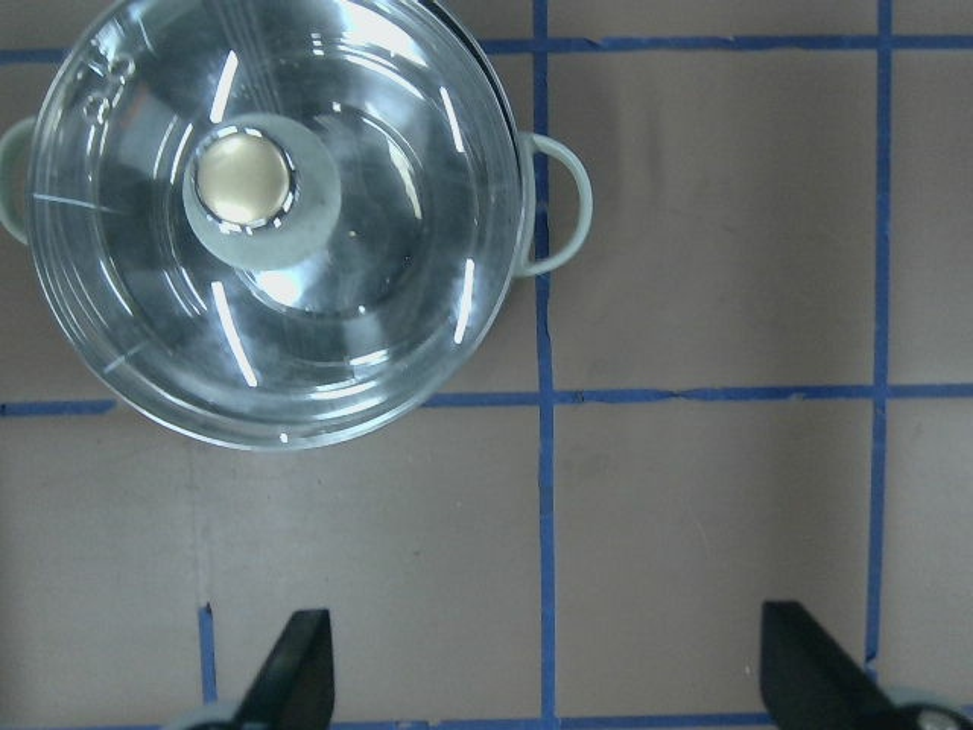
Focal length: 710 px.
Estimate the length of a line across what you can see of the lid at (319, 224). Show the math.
Actual size ≈ 24.5 cm
Opposite edges: (29, 224), (525, 224)
Apparent size = 525 - 29 = 496 px
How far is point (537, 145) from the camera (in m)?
0.37
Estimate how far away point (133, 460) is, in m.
0.50
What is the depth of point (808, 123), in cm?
48.1
